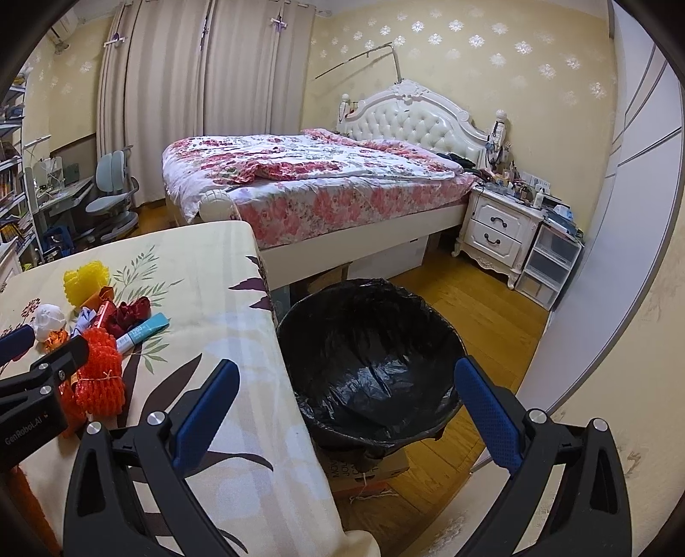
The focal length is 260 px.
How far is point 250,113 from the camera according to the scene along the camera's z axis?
238.2 cm

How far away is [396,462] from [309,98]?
3741mm

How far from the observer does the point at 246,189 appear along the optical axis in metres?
0.698

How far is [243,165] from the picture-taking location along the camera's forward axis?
73.5cm

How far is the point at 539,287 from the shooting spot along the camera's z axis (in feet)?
4.670

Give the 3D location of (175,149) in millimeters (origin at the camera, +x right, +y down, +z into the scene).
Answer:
(-1210, -985, 1380)

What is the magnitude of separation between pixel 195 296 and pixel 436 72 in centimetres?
259.8

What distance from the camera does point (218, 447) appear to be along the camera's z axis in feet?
0.493

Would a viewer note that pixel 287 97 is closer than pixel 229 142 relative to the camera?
No

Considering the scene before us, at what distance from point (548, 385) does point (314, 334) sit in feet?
2.075

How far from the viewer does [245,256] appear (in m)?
0.362

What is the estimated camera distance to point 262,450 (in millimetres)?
159

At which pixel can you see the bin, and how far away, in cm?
(367, 360), 44.6 cm

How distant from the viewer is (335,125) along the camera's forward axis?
277.6cm

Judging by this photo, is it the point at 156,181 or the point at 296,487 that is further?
the point at 156,181

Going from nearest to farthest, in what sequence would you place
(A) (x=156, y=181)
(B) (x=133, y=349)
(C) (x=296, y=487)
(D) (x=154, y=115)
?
(C) (x=296, y=487), (B) (x=133, y=349), (D) (x=154, y=115), (A) (x=156, y=181)

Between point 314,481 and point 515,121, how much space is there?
2.327 metres

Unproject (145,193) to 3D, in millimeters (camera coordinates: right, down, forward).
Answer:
(-2165, -1028, 2085)
